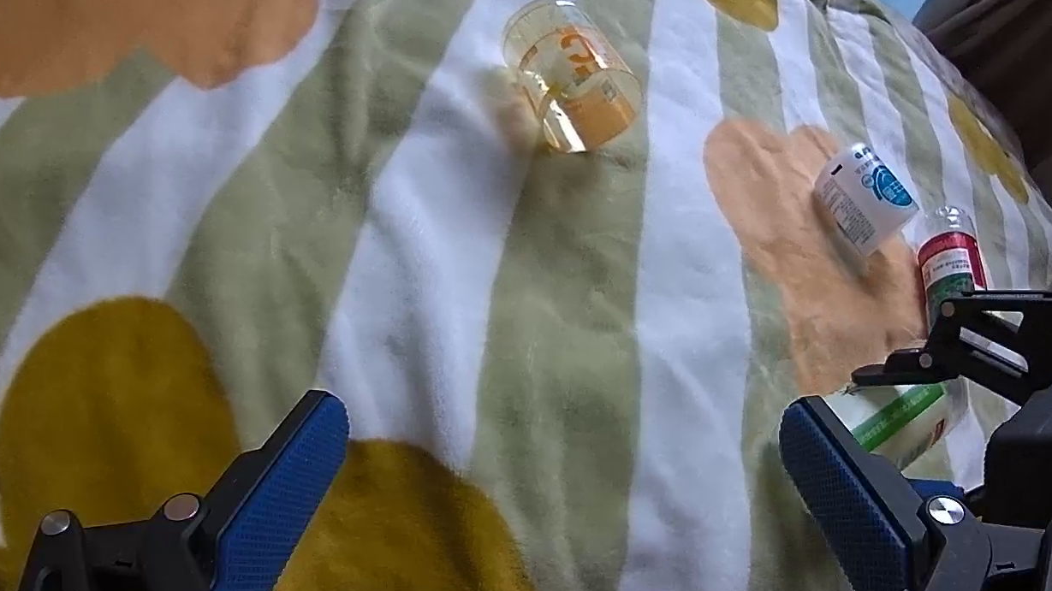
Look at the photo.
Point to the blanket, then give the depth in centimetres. x=395, y=240, 22.5 cm
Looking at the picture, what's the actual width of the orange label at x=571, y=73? 5.6 cm
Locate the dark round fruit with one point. I can't tell, because I don't see any dark round fruit.
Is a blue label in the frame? yep
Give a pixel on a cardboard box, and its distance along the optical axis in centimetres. I can't see the cardboard box here.
